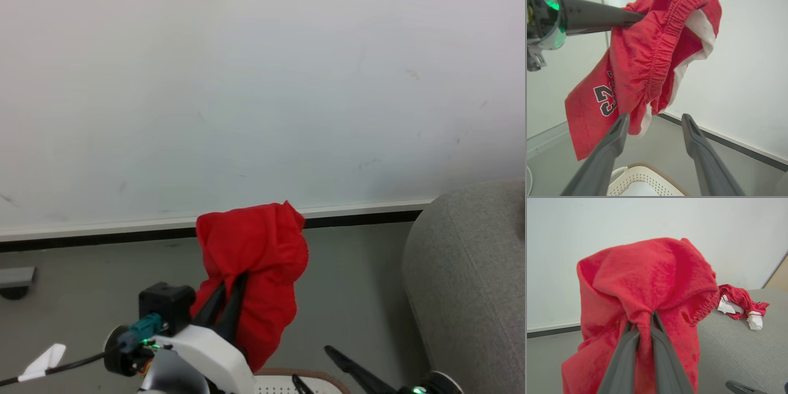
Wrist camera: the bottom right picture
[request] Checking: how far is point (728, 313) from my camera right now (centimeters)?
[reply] 54
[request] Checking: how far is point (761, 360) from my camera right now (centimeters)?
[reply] 41
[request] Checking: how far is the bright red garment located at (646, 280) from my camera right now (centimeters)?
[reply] 9
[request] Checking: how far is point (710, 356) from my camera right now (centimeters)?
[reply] 46
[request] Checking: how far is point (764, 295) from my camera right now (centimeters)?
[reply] 80
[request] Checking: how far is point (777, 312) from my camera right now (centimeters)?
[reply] 64
